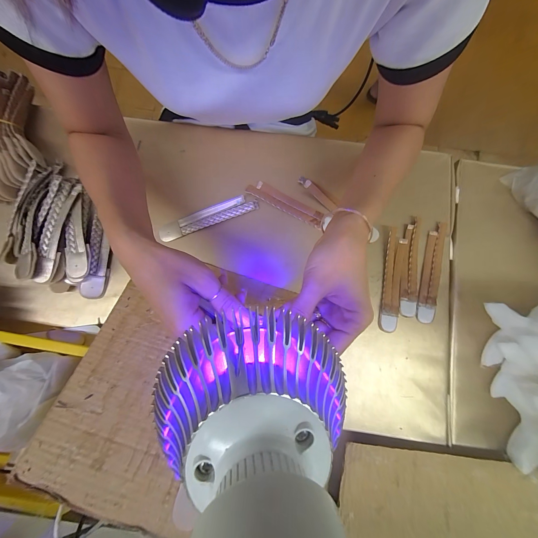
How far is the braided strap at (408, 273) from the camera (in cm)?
37.0
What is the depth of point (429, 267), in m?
0.366
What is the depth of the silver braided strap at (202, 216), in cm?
37.3
